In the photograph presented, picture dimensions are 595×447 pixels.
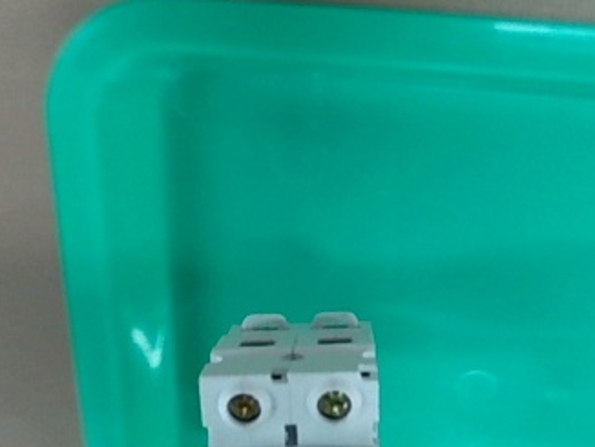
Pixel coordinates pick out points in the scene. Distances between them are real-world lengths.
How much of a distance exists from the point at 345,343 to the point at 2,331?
16.6 cm

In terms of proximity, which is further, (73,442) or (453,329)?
(73,442)

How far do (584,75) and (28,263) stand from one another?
0.194 metres

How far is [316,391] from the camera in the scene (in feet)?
0.462

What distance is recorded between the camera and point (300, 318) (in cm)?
24.9

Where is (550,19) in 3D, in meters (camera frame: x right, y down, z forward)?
(0.073, -0.059, 0.201)

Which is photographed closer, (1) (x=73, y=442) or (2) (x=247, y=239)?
(2) (x=247, y=239)

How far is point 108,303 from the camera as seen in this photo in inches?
8.89

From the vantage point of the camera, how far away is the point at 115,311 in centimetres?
23.0

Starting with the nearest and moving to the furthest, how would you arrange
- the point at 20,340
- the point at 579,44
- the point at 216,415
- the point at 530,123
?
1. the point at 216,415
2. the point at 579,44
3. the point at 530,123
4. the point at 20,340

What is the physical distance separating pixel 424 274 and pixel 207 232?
7.5cm

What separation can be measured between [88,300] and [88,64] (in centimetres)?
7.3

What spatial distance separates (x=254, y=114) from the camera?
8.77 inches

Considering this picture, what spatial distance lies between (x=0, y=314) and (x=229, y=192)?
0.340 ft

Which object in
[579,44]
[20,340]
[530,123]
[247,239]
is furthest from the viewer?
[20,340]

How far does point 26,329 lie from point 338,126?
0.142 m

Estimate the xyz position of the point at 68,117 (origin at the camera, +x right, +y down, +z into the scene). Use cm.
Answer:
(-6.4, -3.0, 20.4)

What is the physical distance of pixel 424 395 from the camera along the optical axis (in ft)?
0.833

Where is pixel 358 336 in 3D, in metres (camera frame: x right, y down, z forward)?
(0.014, 0.026, 0.163)

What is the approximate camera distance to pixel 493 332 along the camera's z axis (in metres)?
0.241

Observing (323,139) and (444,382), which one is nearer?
(323,139)

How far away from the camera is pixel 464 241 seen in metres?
0.229

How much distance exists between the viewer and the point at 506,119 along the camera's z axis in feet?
0.697
